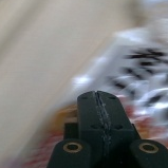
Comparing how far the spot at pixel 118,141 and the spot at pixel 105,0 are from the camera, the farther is the spot at pixel 105,0.
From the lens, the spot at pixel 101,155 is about 73 mm away.
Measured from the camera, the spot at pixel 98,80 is 141 mm away.
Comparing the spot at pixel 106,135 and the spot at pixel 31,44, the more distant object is the spot at pixel 31,44.
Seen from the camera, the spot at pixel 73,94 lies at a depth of 137 mm.
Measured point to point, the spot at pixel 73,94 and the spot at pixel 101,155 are 67 mm apart.
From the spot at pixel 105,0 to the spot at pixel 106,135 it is 117 mm.
